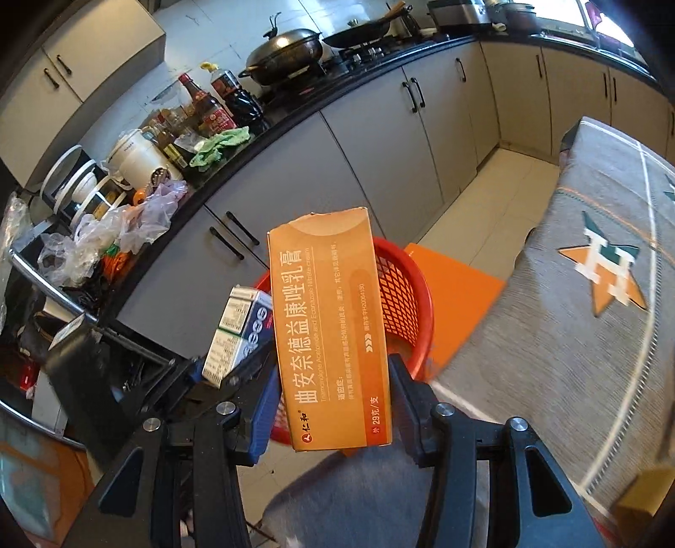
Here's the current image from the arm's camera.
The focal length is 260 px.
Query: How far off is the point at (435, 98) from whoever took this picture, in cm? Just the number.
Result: 75.7
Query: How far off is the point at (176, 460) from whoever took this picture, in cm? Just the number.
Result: 5.7
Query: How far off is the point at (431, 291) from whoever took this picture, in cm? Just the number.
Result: 38.6
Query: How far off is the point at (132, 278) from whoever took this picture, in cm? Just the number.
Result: 49.5
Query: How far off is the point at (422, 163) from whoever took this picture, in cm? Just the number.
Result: 89.8
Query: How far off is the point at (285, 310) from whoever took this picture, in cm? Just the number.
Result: 10.7
